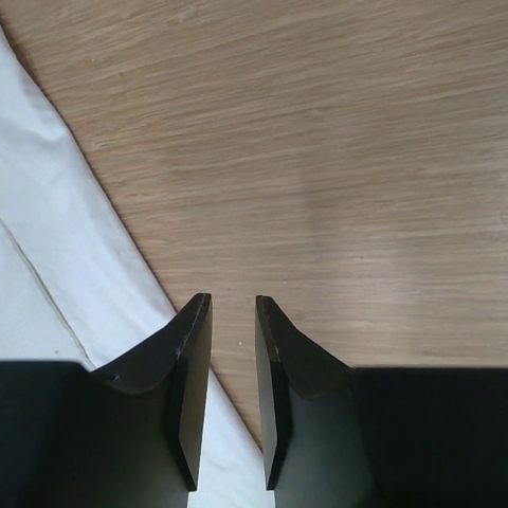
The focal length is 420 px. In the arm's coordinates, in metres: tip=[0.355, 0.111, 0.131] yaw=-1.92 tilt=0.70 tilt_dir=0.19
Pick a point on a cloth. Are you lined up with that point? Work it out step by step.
Cloth: at (10, 222)
Spot straight below the gripper: (310, 234)
Offset right in the image ≈ -0.245 m
Offset up in the image ≈ -0.011 m (measured in the arm's xy plane; from this camera angle, the point appears above the landing spot)
Image right, in the arm's axes = (cos(yaw), sin(yaw)) = (cos(-1.92), sin(-1.92)) = (-0.342, -0.940)
Image up, in the arm's axes = (-sin(yaw), cos(yaw)) = (0.940, -0.342)
Move = offset right * image right + offset up * image up = -0.245 * (-0.342, -0.940) + (-0.011) * (0.940, -0.342) = (0.073, 0.234) m
Target = tip + move = (0.355, 0.111) + (0.073, 0.234) = (0.428, 0.345) m
Distance to move = sqrt(0.073^2 + 0.234^2) = 0.245 m
Lined up (within 0.02 m)? 0.245 >= 0.02, so no
